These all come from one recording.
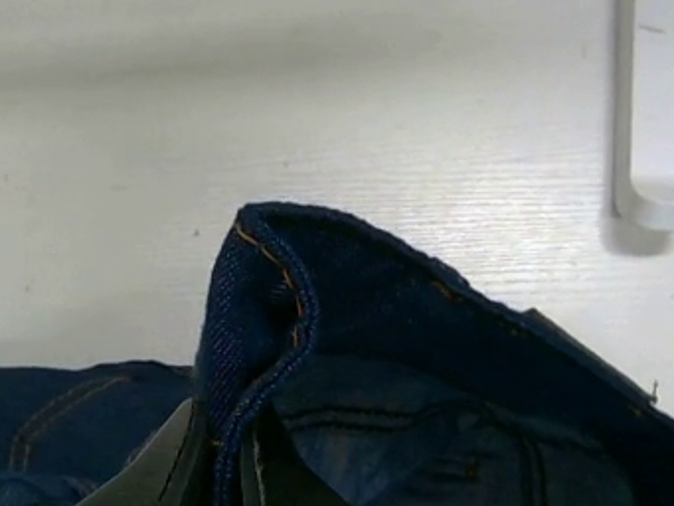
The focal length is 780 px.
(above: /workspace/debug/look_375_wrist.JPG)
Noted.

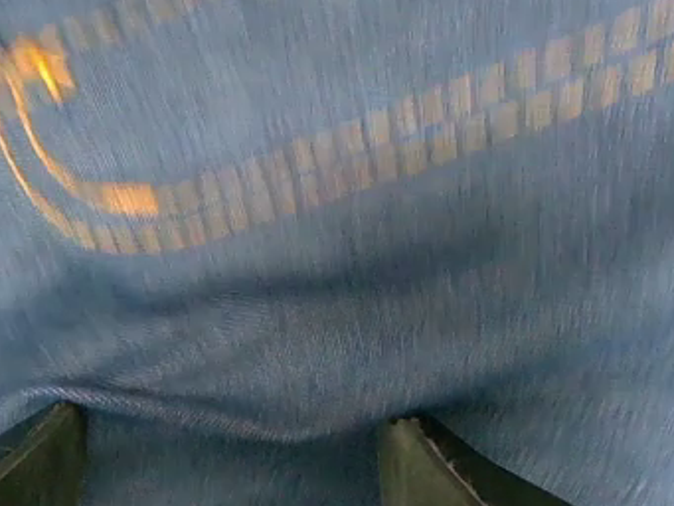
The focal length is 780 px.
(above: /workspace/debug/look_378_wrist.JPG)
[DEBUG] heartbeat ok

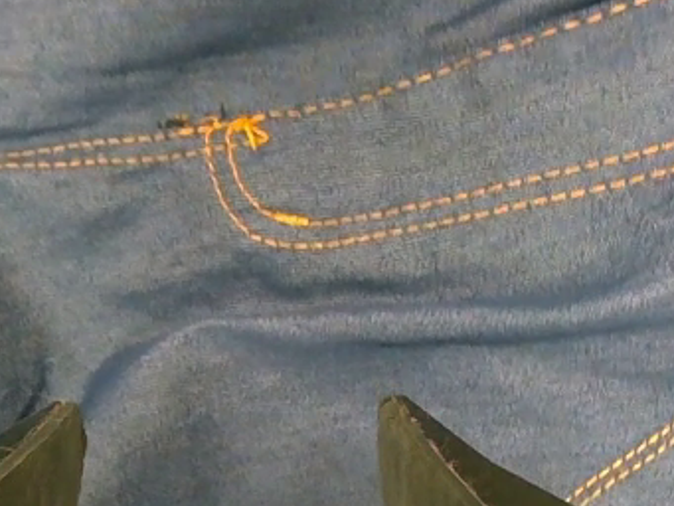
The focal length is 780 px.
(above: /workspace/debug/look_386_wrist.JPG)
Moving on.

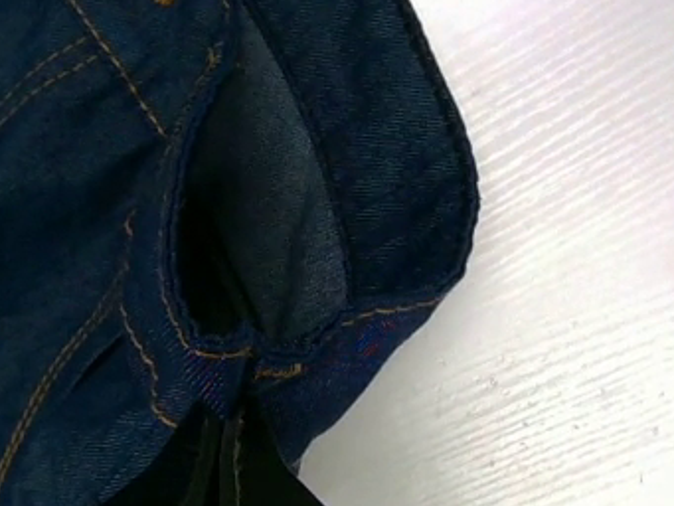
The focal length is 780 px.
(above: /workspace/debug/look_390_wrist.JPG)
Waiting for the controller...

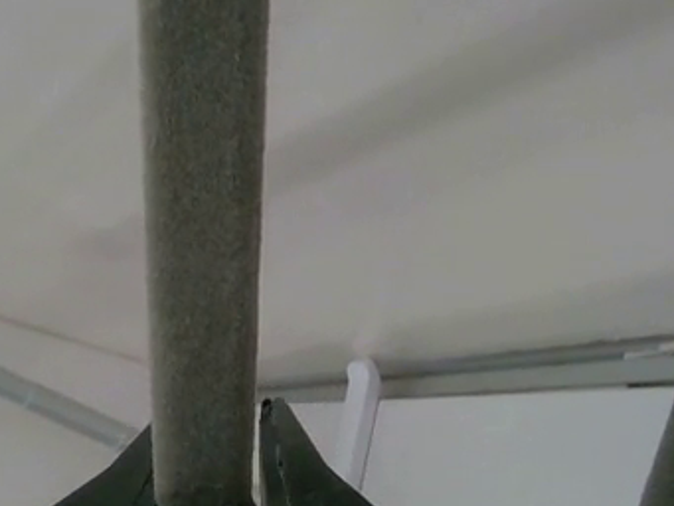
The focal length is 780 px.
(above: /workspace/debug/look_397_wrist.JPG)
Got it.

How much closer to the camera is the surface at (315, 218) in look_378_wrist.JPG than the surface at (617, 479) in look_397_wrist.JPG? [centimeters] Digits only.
42.6
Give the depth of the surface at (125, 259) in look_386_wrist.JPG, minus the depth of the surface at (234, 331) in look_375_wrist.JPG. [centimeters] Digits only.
9.9
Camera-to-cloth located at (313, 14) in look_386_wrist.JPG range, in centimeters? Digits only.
22.6
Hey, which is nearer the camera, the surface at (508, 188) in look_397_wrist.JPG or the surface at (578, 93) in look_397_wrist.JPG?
surface at (578, 93) in look_397_wrist.JPG
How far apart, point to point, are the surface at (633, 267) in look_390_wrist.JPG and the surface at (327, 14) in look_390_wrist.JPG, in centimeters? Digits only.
11.5
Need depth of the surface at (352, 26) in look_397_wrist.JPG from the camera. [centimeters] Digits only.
36.2
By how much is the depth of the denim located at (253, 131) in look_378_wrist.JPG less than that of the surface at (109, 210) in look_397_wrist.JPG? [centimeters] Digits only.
47.0
